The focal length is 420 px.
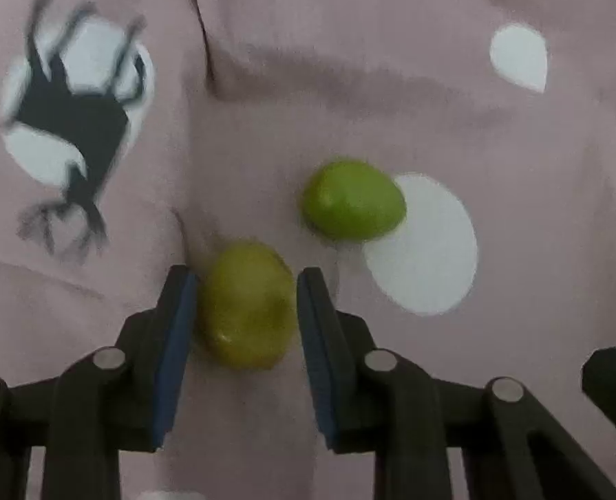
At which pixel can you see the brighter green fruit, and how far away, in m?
[354,199], 0.161 m

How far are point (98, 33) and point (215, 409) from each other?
153mm

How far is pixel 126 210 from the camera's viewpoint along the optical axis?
0.132m

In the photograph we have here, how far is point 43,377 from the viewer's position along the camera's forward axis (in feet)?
0.402

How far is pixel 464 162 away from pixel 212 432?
18.3 centimetres

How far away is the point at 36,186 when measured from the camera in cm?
13.6

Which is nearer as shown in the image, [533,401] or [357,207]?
[533,401]

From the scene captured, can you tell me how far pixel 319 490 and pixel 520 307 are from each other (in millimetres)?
138

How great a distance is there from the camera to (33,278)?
0.428 ft

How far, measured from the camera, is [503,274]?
210 millimetres

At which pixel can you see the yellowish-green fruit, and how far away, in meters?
(247,306), 0.128 meters

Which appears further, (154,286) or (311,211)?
(311,211)

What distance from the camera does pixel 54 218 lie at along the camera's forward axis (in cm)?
13.7

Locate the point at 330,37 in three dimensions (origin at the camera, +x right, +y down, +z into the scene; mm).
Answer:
(12, -95, 174)

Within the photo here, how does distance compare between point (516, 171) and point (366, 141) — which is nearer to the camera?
point (366, 141)

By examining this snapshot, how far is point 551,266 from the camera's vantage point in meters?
0.222

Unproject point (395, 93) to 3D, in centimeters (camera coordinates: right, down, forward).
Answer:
(4.5, -7.5, 19.6)

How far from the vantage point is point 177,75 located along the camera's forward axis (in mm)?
139

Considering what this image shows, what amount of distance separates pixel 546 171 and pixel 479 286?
96mm

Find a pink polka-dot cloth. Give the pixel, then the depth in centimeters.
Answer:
[390,14], 19.2 centimeters
